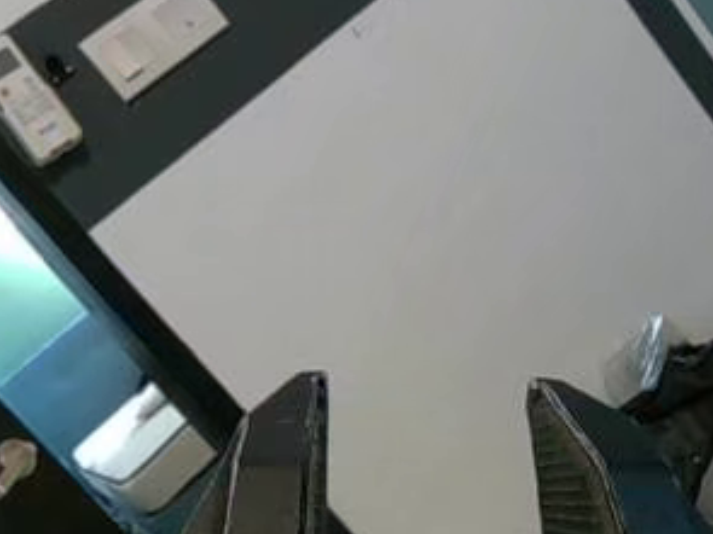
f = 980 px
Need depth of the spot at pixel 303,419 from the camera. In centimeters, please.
Somewhere near 9.7 centimeters.
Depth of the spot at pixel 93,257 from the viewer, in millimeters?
Somewhere near 1005 millimeters.
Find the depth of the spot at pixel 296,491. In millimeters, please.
86 millimeters from the camera.
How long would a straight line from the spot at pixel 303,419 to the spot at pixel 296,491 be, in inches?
It's about 0.5 inches.
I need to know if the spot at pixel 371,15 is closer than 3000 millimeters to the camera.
yes
